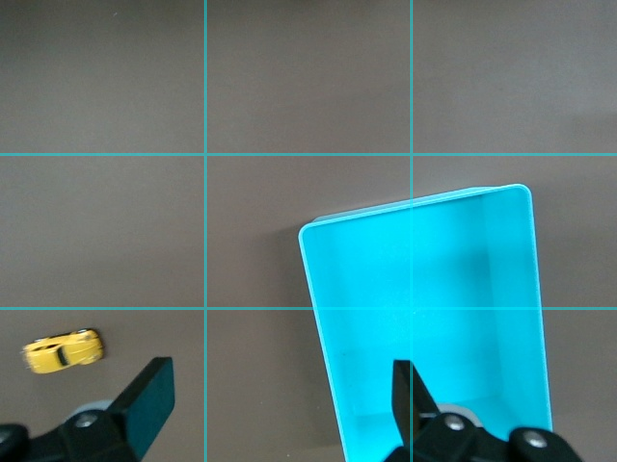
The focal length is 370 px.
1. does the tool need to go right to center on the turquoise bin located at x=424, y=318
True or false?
true
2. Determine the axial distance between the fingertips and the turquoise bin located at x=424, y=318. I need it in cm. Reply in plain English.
33.4 centimetres from the fingertips.
